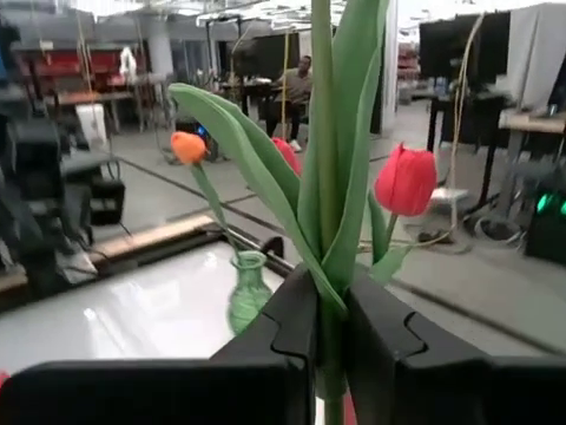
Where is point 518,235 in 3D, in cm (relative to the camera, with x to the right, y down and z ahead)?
(173.7, 17.1, 275.8)

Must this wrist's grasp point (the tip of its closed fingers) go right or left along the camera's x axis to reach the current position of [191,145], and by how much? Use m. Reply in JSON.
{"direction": "left", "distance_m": 0.121}

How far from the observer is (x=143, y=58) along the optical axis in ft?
16.743

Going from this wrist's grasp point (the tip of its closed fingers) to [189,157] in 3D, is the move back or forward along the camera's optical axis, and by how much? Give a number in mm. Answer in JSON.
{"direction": "forward", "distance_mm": 353}

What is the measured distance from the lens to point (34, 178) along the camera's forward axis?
42.6cm

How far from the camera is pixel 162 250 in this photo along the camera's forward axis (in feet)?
2.784

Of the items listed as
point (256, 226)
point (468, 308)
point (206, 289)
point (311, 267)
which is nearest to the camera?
point (311, 267)

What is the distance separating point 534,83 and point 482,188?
86.2 cm

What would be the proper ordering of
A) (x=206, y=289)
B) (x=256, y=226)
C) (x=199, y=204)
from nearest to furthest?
1. (x=206, y=289)
2. (x=256, y=226)
3. (x=199, y=204)

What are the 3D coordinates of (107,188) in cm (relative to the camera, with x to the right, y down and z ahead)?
(-21.4, -2.9, 46.6)

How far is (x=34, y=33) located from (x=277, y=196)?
5.947 metres

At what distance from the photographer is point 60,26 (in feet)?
15.607

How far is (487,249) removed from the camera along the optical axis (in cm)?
269.0

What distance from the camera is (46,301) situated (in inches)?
27.46

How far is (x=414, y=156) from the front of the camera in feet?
0.814

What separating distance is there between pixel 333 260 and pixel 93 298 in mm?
721

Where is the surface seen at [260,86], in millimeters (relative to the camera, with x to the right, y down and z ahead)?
(-282, -1544, 4696)

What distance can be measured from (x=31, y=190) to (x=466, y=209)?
10.518ft

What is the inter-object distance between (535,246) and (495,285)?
1.823ft

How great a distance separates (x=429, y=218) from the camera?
10.518 ft

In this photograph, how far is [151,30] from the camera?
5.020 meters

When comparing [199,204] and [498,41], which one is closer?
[498,41]

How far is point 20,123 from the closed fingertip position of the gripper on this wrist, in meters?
0.449

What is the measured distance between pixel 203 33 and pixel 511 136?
4.114 meters

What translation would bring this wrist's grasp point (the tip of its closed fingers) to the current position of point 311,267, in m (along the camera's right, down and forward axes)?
(-0.005, -0.005, -0.010)

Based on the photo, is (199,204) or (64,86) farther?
(64,86)

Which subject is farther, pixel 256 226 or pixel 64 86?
pixel 64 86
